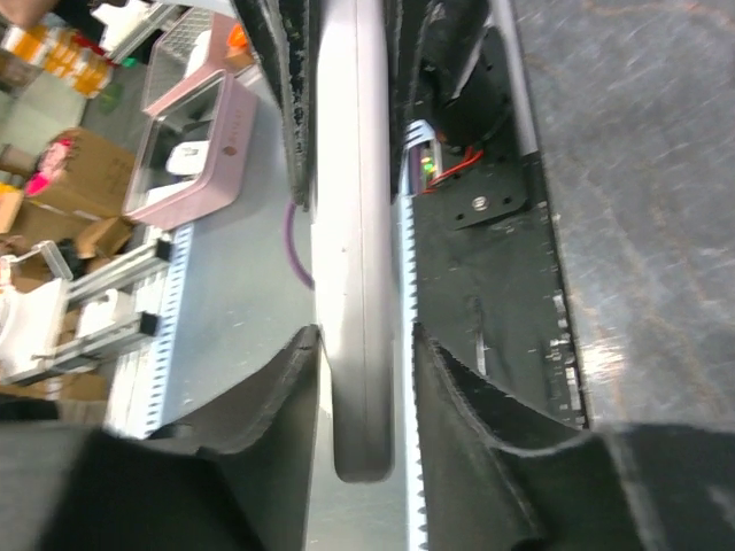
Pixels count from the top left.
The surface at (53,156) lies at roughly 2583 millimetres from the camera.
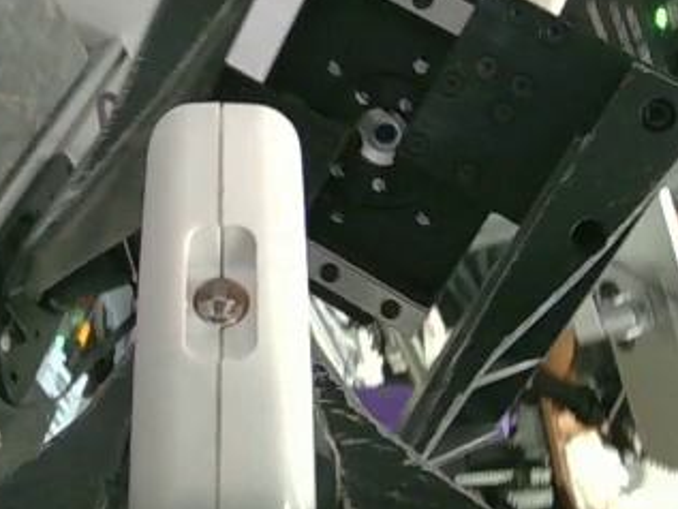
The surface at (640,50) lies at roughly 307 millimetres from the camera.
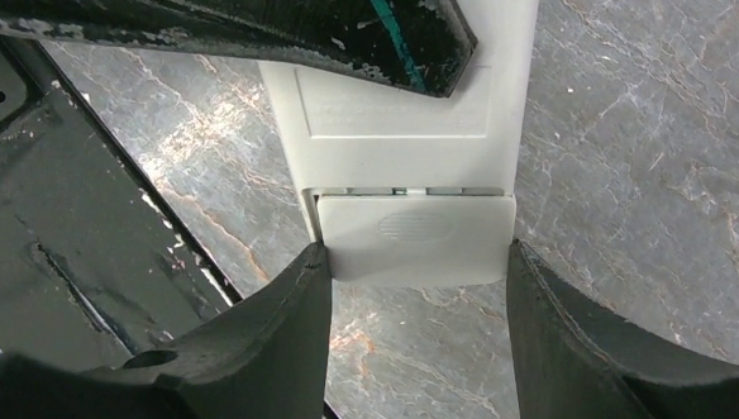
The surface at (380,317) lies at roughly 316 millimetres from the camera.
